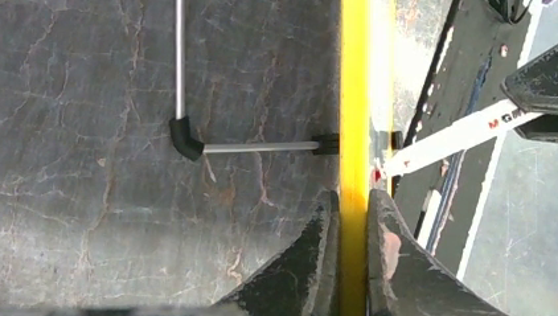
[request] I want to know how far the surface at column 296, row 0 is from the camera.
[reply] I'd estimate 36.2 cm.
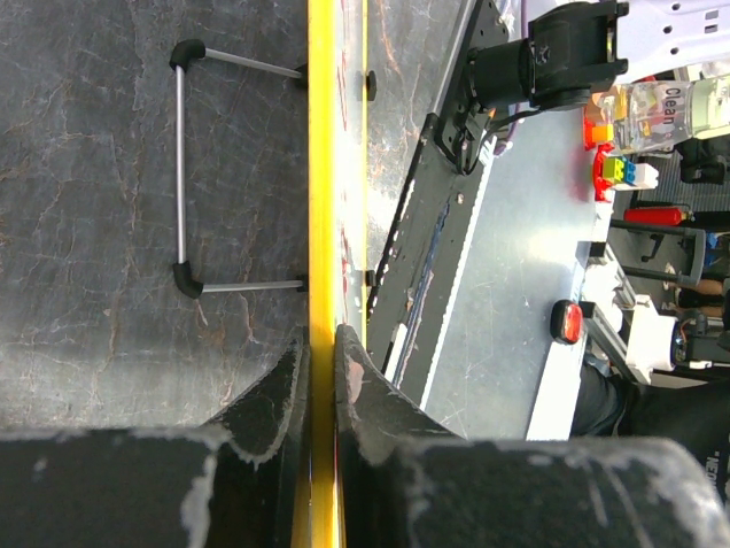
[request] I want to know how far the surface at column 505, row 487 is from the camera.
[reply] I'd estimate 3.3 cm.
